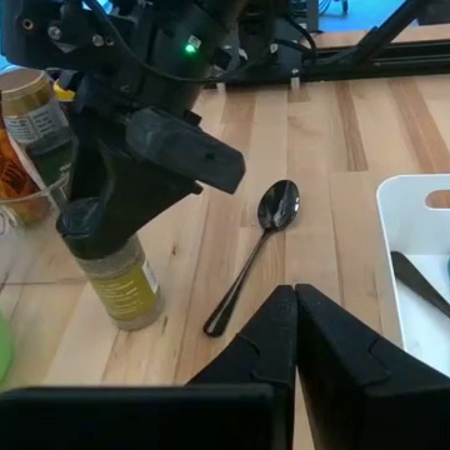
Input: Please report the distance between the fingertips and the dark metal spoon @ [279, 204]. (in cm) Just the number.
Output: 27.5
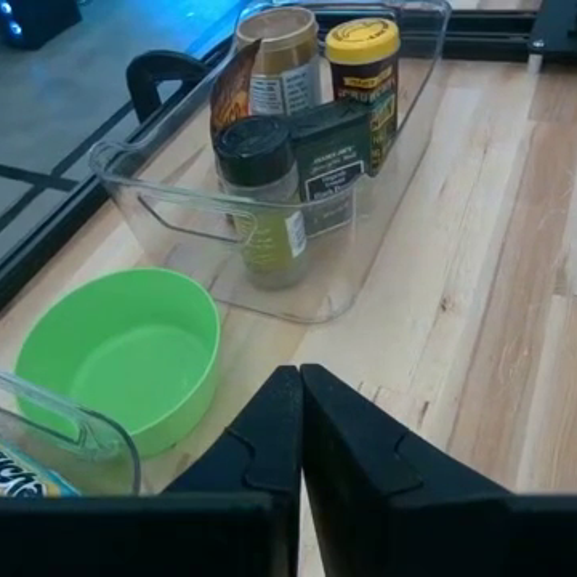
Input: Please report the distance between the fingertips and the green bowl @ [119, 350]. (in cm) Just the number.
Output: 25.5
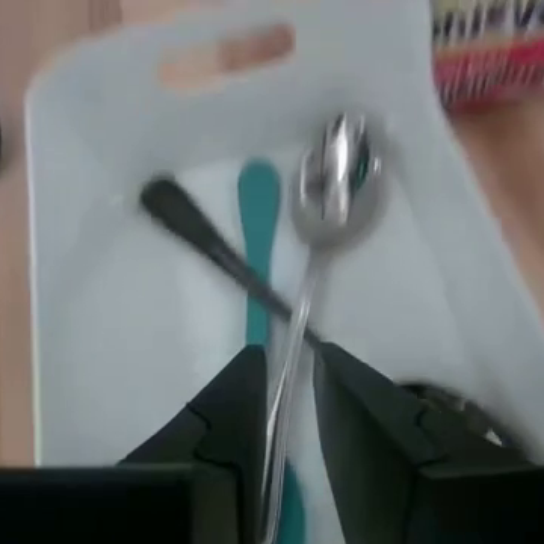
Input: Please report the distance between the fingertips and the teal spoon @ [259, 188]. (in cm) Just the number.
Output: 13.5
